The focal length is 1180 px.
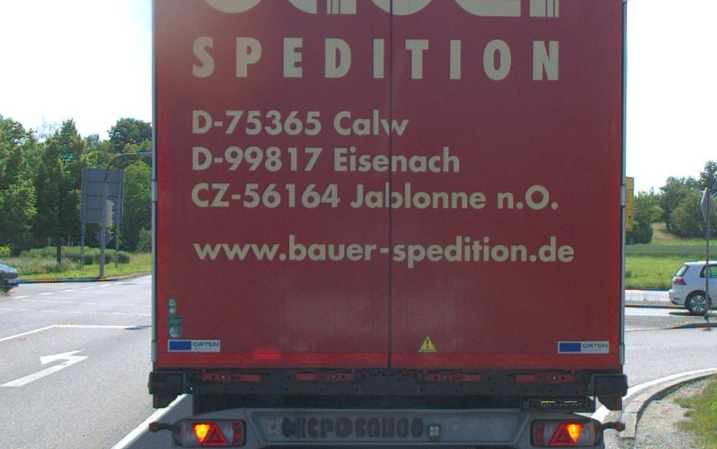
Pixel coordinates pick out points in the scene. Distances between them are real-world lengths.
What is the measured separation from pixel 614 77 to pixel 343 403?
333 centimetres

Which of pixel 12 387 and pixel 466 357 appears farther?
pixel 12 387

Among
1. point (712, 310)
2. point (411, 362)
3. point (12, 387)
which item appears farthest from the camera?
point (712, 310)

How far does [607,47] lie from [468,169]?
0.96 m

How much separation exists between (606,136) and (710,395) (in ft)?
27.0

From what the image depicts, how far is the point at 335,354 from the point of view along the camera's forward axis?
6259 mm

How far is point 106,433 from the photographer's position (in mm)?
10181

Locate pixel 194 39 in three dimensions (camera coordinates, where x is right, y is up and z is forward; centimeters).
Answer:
(-86, 93, 631)

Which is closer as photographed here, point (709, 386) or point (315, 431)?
point (315, 431)

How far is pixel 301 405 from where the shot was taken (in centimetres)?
687

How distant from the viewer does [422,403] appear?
925 centimetres

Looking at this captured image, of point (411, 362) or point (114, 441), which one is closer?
point (411, 362)

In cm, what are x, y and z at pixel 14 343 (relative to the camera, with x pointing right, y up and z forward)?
(-562, -185, 1940)

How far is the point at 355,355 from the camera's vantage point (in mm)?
6294

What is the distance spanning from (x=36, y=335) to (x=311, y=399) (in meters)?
13.8

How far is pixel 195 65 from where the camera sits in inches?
248

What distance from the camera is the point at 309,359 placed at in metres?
6.25

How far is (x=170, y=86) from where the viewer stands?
20.7ft

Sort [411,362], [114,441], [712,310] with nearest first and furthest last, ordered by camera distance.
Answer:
[411,362] < [114,441] < [712,310]

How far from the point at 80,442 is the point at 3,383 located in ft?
15.0

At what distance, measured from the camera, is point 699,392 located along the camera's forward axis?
1415cm

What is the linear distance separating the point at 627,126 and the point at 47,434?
19.6ft

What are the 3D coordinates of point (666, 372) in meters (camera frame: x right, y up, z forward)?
(4.34, -1.99, 16.51)
